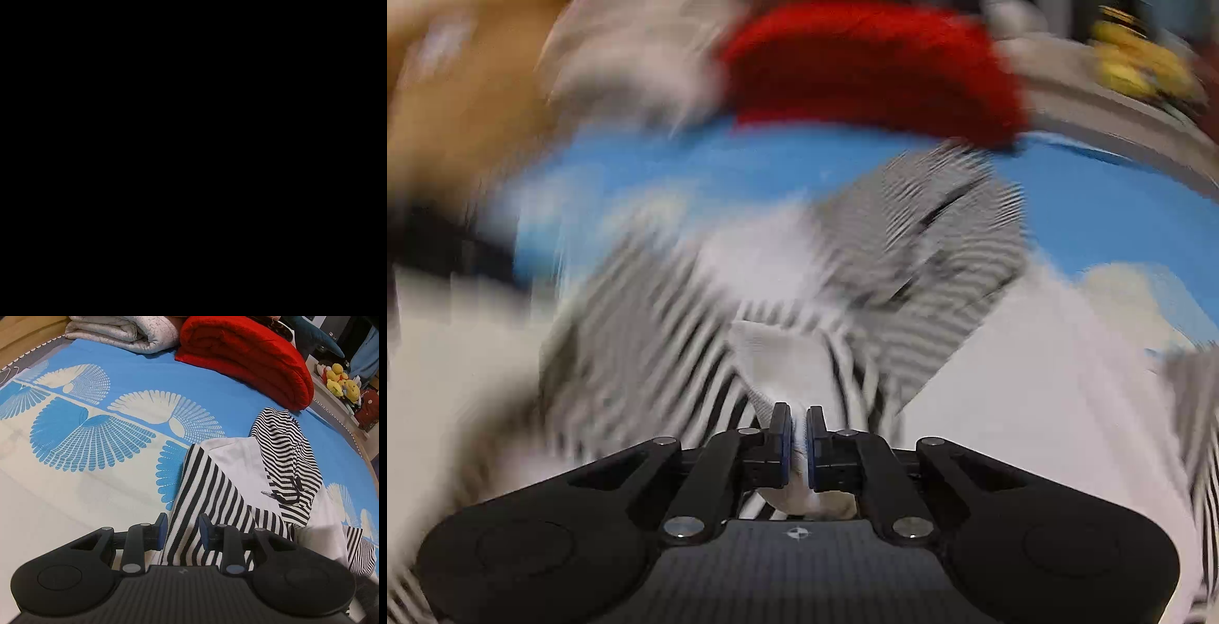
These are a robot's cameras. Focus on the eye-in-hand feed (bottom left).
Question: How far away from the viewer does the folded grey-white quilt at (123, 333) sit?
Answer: 0.462 metres, roughly.

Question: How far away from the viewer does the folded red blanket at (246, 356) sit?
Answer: 0.477 metres, roughly.

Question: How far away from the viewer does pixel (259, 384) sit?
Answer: 0.564 metres, roughly.

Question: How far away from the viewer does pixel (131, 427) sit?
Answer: 0.318 metres, roughly.

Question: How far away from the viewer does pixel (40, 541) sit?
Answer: 0.169 metres, roughly.

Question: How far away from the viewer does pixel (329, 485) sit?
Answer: 0.423 metres, roughly.

